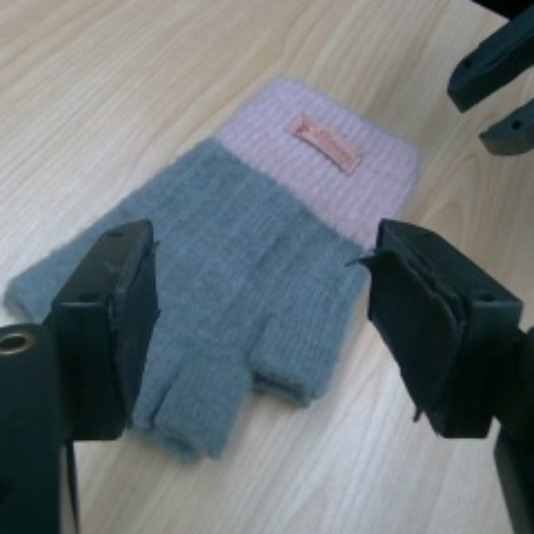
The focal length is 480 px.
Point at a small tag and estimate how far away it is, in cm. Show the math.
Position in the image: (314, 132)
Edges: (296, 120), (357, 164)
Apparent size = √((357 − 296)² + (164 − 120)²) = 75 px
Physical size ≈ 3.1 cm
Distance = focal length × physical size / apparent size = 480 × 3.1 / 75 = 19.8 cm
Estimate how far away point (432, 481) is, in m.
0.178
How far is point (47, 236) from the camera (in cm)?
20.0
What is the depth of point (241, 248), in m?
0.179
